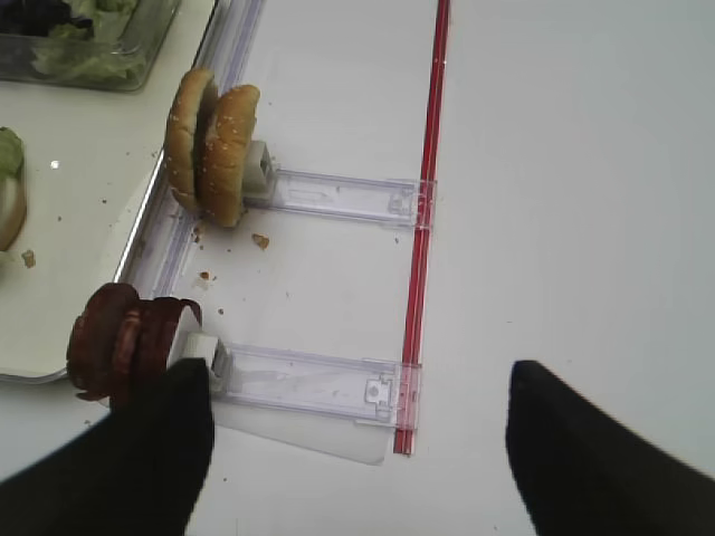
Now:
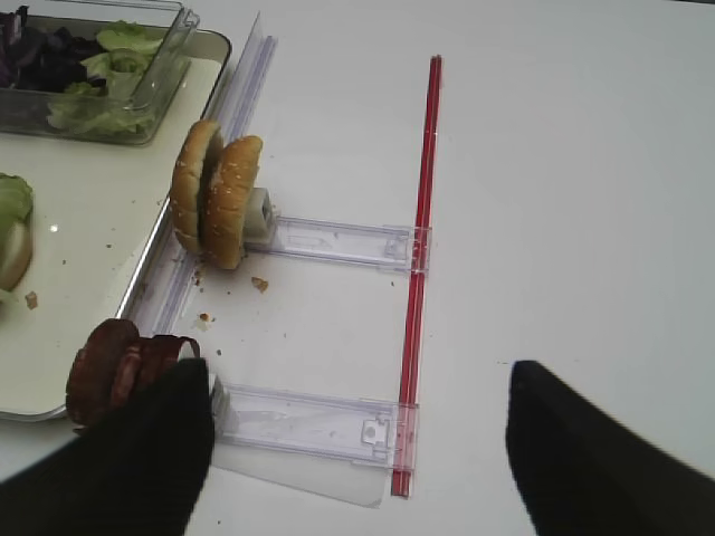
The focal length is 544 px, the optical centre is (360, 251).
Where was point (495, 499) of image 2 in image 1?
[496, 457]
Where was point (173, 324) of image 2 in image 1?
[174, 283]
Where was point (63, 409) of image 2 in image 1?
[64, 372]
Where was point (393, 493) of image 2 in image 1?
[396, 451]
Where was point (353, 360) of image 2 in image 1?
[356, 319]
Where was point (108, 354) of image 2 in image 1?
[107, 320]
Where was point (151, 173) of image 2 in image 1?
[144, 123]
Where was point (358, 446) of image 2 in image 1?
[361, 405]
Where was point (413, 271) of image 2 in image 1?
[418, 228]
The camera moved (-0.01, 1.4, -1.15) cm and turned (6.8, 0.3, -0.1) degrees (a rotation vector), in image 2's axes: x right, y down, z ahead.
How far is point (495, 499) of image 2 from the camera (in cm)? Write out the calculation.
In image 1: (496, 457)
Lens distortion: small
Corrected for the turn = (496, 457) rotated by (-6.8, -0.3, 0.1) degrees = (500, 535)
Shift in y = 535 - 499 = 36 px
Pixels from centre = 535 - 251 = 284 px
Depth = (focal length · move down - pixels from centre · move ahead) / shift = (544 · 1.4 - 284 · (-1.15)) / 36 = (761.6 - (-326.6)) / 36 = 1088.2 / 36 = 30.2 cm
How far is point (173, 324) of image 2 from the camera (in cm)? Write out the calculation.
In image 1: (174, 283)
Lens distortion: small
Corrected for the turn = (174, 283) rotated by (-6.8, -0.3, 0.1) degrees = (168, 348)
Shift in y = 348 - 324 = 24 px
Pixels from centre = 348 - 251 = 97 px
Depth = (focal length · move down - pixels from centre · move ahead) / shift = (544 · 1.4 - 97 · (-1.15)) / 24 = (761.6 - (-111.55)) / 24 = 873.15 / 24 = 36.4 cm
